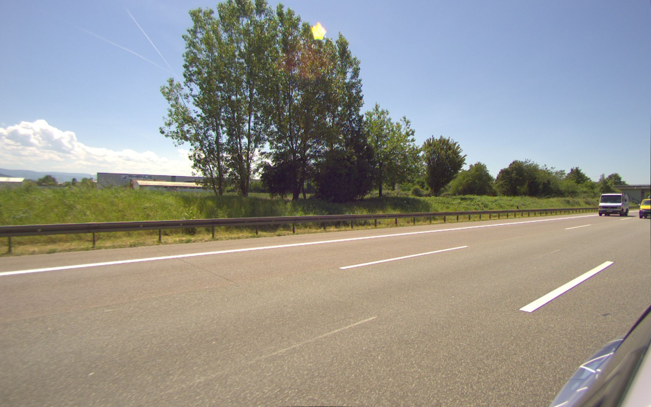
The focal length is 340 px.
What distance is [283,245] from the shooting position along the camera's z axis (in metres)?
11.6

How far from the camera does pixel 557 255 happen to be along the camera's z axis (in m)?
9.20

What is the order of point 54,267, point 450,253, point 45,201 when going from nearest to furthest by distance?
point 54,267 < point 450,253 < point 45,201

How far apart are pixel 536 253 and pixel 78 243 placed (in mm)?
14238

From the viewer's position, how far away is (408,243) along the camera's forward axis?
1178cm

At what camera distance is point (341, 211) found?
70.5ft

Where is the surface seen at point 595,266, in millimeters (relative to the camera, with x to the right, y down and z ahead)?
(6277, 1462, 7692)

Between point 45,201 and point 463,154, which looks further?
point 463,154

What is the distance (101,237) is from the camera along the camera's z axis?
12.4m

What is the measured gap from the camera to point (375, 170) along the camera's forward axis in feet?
90.9

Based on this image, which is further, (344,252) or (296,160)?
(296,160)

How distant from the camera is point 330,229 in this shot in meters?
17.8

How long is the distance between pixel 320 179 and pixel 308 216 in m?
10.0

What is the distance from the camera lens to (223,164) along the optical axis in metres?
22.3

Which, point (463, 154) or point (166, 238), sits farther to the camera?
point (463, 154)

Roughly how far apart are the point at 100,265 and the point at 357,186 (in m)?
21.3

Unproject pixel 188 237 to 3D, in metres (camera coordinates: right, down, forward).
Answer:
(-5.12, 1.40, 12.93)

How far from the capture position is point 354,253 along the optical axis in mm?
9441

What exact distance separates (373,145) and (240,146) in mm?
10624

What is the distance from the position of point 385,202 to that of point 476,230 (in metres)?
10.2

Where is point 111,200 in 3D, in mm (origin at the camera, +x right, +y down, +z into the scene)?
(-9130, 24, 14640)

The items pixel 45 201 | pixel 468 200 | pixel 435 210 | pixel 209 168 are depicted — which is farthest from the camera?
pixel 468 200

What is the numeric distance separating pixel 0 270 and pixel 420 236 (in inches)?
506
